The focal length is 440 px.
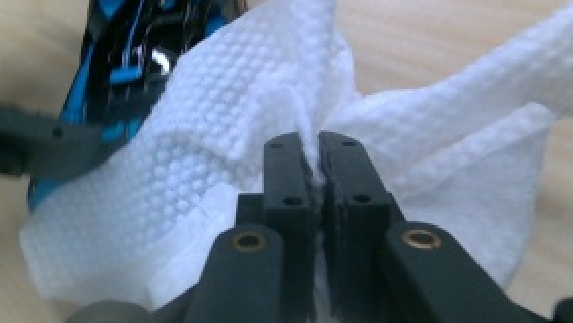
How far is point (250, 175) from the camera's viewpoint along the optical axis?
0.107m

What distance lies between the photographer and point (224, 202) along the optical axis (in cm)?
10.8

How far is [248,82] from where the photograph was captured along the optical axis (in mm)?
101

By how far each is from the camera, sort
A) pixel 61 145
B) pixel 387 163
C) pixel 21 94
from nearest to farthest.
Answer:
pixel 387 163
pixel 61 145
pixel 21 94

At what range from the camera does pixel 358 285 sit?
68 millimetres

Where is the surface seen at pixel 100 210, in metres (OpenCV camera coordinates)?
(-0.051, 0.013, 0.119)

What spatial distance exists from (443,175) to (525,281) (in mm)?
50

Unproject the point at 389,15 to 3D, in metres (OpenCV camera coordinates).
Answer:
(0.043, -0.061, 0.184)

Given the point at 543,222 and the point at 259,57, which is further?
the point at 543,222

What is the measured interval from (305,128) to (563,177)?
0.090 metres

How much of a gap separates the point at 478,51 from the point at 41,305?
6.93 inches

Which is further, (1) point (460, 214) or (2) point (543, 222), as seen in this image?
(2) point (543, 222)

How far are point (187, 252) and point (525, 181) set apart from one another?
7.8cm

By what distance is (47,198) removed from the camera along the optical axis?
123mm

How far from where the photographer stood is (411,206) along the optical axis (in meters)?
0.098

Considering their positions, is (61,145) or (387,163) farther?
(61,145)

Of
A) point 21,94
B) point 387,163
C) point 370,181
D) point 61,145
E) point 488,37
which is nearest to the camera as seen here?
point 370,181

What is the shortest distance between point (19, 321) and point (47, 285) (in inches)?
1.37

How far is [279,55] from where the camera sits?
0.324ft

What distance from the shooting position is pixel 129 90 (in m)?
0.150

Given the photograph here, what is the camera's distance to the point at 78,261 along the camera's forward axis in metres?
0.117

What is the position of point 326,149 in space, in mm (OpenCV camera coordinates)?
(7, -2, 82)
